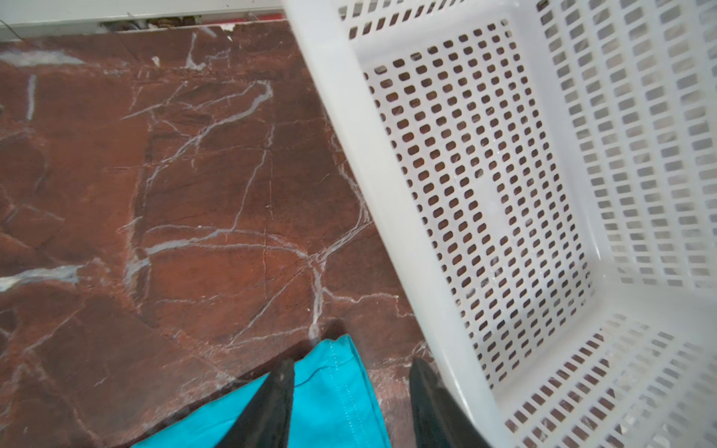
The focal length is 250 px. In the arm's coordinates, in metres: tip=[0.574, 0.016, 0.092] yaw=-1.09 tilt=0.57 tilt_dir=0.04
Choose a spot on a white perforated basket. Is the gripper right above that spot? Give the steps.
White perforated basket: pixel (524, 122)
Going straight down, the gripper lands at: (316, 309)
Gap right in the image ≈ 0.173 m
Gap up in the image ≈ 0.134 m
Image right, in the arm's axes = (cos(yaw), sin(yaw)) = (cos(-1.09), sin(-1.09)) = (0.462, -0.887)
Image up, in the arm's axes = (-sin(yaw), cos(yaw)) = (0.887, 0.462)
Move = gap right · image right + gap up · image up = 0.173 · (0.462, -0.887) + 0.134 · (0.887, 0.462) = (0.199, -0.092) m
Target = tip + move = (0.574, 0.016) + (0.199, -0.092) = (0.773, -0.076) m
Length of the move = √(0.199² + (-0.092)²) = 0.219 m
Lined up (within 0.02 m)? 0.219 ≥ 0.02, so no
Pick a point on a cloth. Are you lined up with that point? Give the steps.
Cloth: pixel (337, 419)
Going straight down, the gripper lands at: (316, 309)
Gap right in the image ≈ 0.015 m
Gap up in the image ≈ -0.072 m
Image right, in the arm's axes = (cos(yaw), sin(yaw)) = (cos(-1.09), sin(-1.09)) = (0.462, -0.887)
Image up, in the arm's axes = (-sin(yaw), cos(yaw)) = (0.887, 0.462)
Move = gap right · image right + gap up · image up = 0.015 · (0.462, -0.887) + (-0.072) · (0.887, 0.462) = (-0.057, -0.047) m
Target = tip + move = (0.574, 0.016) + (-0.057, -0.047) = (0.517, -0.031) m
Length of the move = √((-0.057)² + (-0.047)²) = 0.074 m
Lined up (within 0.02 m)? 0.074 ≥ 0.02, so no
